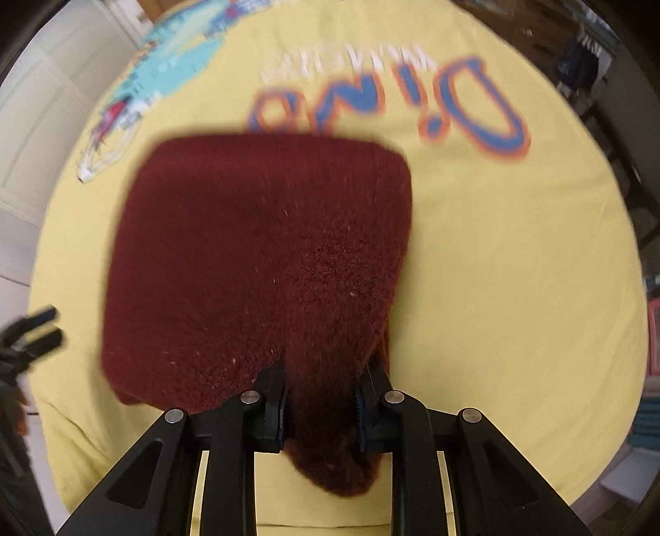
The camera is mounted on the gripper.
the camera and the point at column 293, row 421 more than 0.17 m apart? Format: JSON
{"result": false}

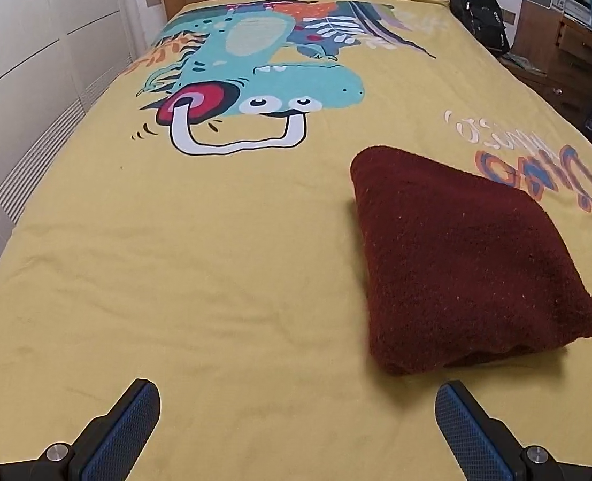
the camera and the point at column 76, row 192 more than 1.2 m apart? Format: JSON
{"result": false}

